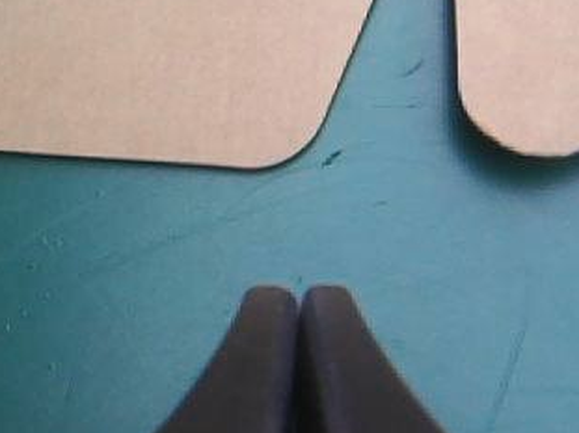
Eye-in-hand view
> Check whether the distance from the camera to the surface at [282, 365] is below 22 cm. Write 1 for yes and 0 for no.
1
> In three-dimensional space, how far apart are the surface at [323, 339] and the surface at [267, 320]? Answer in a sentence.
It comes to 0.8 cm.
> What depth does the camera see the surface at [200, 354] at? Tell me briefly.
Estimated at 17.3 cm.
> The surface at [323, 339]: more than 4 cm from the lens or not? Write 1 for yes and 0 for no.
1
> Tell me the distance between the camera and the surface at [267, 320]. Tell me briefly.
Depth: 10.8 cm.
